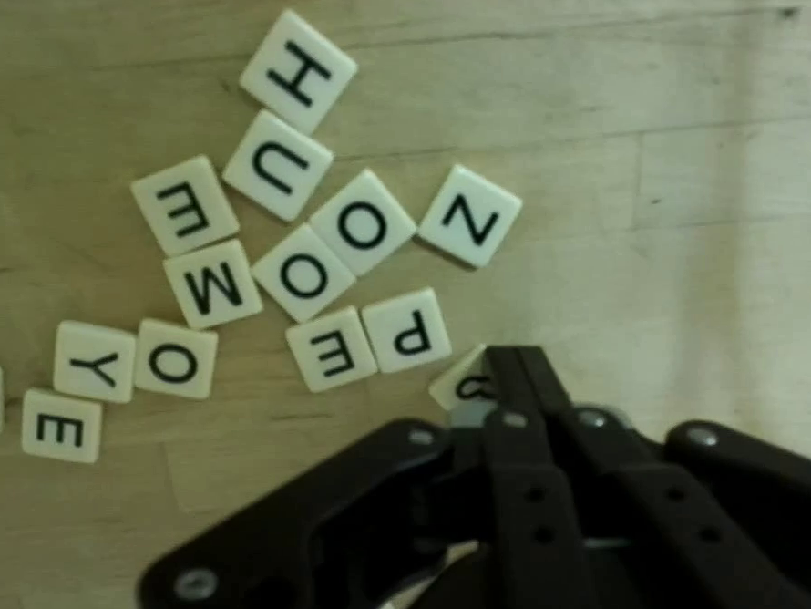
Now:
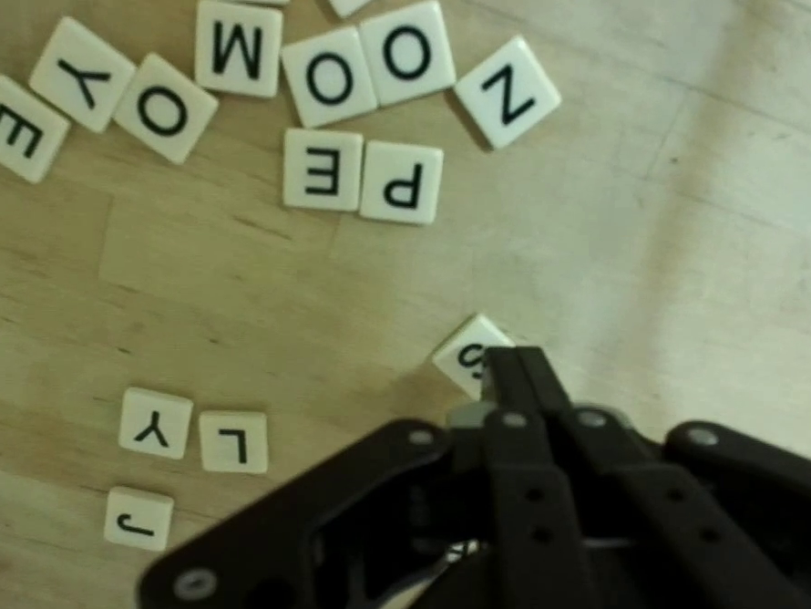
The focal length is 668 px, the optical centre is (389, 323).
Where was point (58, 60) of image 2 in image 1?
[70, 360]
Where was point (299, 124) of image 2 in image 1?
[294, 322]
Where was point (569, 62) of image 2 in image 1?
[515, 162]
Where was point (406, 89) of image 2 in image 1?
[376, 254]
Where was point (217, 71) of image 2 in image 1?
[204, 312]
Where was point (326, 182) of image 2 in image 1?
[340, 360]
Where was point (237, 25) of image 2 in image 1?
[204, 268]
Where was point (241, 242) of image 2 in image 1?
[287, 435]
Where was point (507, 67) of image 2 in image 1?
[458, 197]
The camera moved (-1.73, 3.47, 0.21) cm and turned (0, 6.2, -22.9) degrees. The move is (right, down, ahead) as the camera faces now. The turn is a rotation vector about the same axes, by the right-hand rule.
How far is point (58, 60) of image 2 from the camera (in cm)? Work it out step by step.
Same point in image 1: (70, 360)
Lens distortion: small
With the camera's turn undone = (70, 360) rotated by (0, -6.2, 22.9) degrees = (-10, 213)
Disparity in y = 213 - 60 = 153 px
Pixels from centre = 213 - 323 = -110 px
Depth = (focal length × move down - pixels from centre × move ahead) / disparity = (668 × 3.47 - (-110) × 0.21) / 153 = (2317.96 - (-23.1)) / 153 = 2341.06 / 153 = 15.3 cm
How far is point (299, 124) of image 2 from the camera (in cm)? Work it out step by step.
Same point in image 1: (294, 322)
Lens distortion: small
With the camera's turn undone = (294, 322) rotated by (0, -6.2, 22.9) degrees = (229, 270)
Disparity in y = 270 - 124 = 146 px
Pixels from centre = 270 - 323 = -53 px
Depth = (focal length × move down - pixels from centre × move ahead) / disparity = (668 × 3.47 - (-53) × 0.21) / 146 = (2317.96 - (-11.13)) / 146 = 2329.09 / 146 = 16.0 cm
